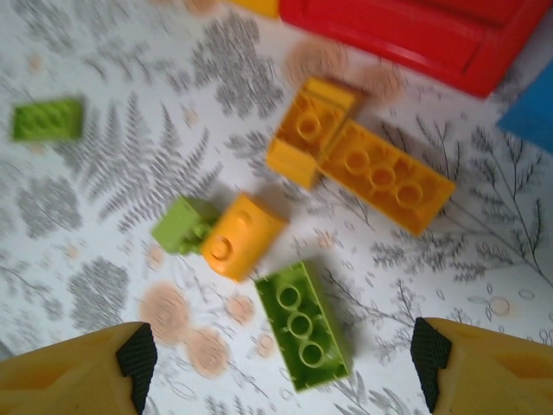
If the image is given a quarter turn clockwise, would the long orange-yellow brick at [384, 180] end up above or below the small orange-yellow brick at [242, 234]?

Below

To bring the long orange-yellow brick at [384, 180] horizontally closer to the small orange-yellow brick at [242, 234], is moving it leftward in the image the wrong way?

No

